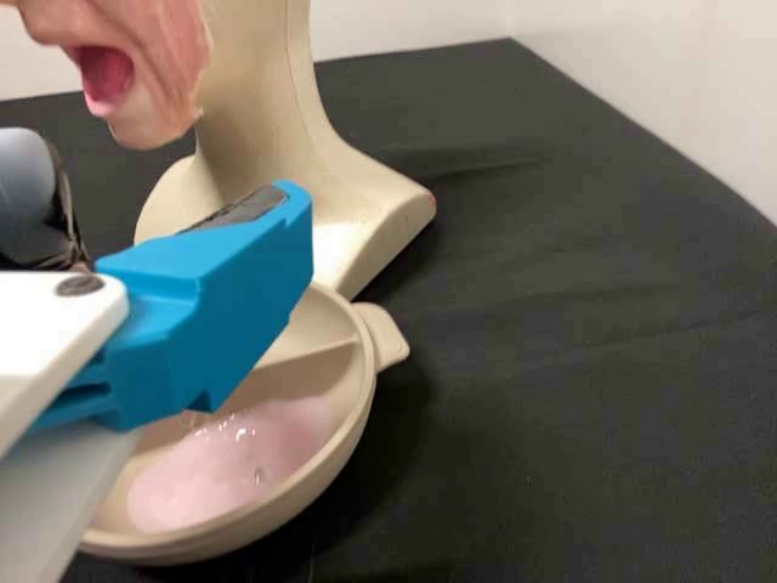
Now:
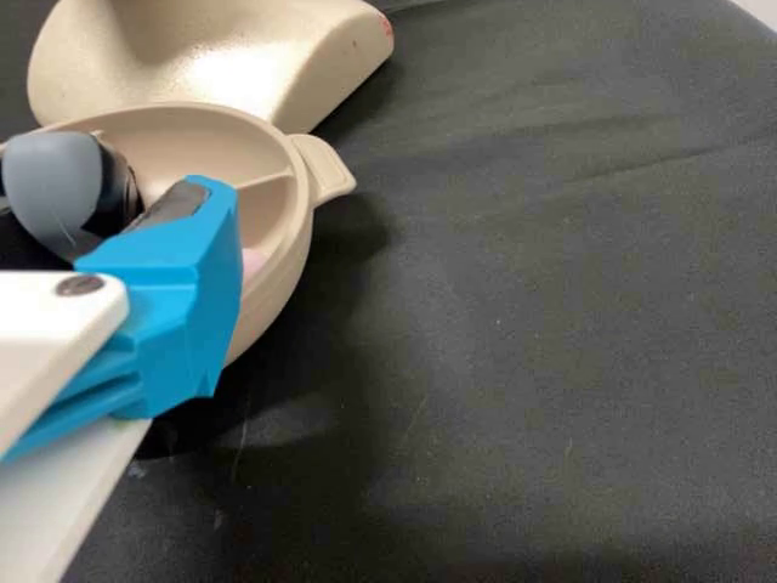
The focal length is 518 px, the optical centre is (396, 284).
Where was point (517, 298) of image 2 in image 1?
[547, 456]
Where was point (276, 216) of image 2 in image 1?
[341, 374]
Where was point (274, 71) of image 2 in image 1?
[342, 246]
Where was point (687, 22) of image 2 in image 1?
[688, 197]
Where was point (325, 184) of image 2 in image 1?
[386, 350]
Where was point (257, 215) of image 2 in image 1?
[327, 373]
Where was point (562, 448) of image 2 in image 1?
out of view
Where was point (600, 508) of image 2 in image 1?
out of view
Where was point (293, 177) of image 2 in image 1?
[359, 343]
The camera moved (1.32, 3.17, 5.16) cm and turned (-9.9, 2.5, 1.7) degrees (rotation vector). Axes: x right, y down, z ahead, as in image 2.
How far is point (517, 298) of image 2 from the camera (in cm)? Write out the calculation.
Match in image 1: (547, 456)
Lens distortion: small
Corrected for the turn = (547, 456) rotated by (9.9, -2.5, -1.7) degrees = (521, 356)
Shift in y = 356 − 298 = 58 px
Pixels from centre = 356 − 284 = 72 px
Depth = (focal length × move down − pixels from centre × move ahead) ÷ shift = (518 × 3.17 − 72 × 5.16) ÷ 58 = (1642.06 − 371.52) ÷ 58 = 1270.54 ÷ 58 = 21.9 cm
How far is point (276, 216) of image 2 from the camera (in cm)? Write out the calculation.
Match in image 1: (341, 374)
Lens distortion: small
Corrected for the turn = (341, 374) rotated by (9.9, -2.5, -1.7) degrees = (320, 286)
Shift in y = 286 − 216 = 70 px
Pixels from centre = 286 − 284 = 2 px
Depth = (focal length × move down − pixels from centre × move ahead) ÷ shift = (518 × 3.17 − 2 × 5.16) ÷ 70 = (1642.06 − 10.32) ÷ 70 = 1631.74 ÷ 70 = 23.3 cm
